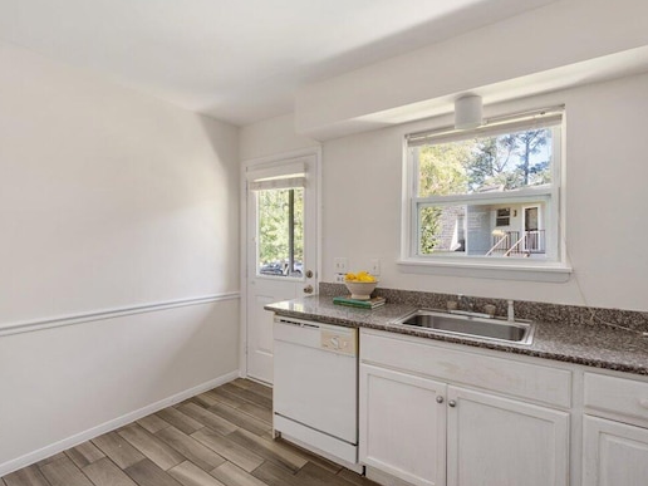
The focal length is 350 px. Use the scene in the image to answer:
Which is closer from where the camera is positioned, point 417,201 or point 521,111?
point 521,111

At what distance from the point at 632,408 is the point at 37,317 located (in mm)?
3019

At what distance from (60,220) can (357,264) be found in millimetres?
2103

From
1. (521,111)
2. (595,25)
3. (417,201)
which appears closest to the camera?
(595,25)

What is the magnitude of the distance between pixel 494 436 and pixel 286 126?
8.84 ft

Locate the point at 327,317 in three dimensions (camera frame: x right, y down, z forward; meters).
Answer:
(0.01, 0.45, 2.12)

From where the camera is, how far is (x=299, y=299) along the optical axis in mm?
2704

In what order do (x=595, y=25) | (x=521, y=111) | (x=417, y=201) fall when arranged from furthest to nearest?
(x=417, y=201)
(x=521, y=111)
(x=595, y=25)

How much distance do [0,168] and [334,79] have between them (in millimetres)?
2173

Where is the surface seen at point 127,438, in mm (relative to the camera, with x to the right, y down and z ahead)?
(-1377, 1369, 2322)

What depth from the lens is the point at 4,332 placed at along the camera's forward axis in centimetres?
188

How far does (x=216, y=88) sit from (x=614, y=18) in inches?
91.0

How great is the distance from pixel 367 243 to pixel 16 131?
241cm

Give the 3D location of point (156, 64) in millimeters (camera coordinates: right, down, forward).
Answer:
(-1111, -1178, 2220)

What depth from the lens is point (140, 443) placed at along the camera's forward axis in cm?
227

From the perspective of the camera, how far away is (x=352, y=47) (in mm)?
2131

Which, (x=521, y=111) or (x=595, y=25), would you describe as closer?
(x=595, y=25)

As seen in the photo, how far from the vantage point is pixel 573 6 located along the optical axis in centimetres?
177

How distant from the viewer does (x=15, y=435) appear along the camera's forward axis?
194cm

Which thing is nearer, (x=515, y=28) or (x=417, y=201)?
(x=515, y=28)

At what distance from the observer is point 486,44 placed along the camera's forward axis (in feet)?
6.45

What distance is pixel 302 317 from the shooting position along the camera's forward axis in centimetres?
223

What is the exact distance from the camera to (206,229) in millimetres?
3167
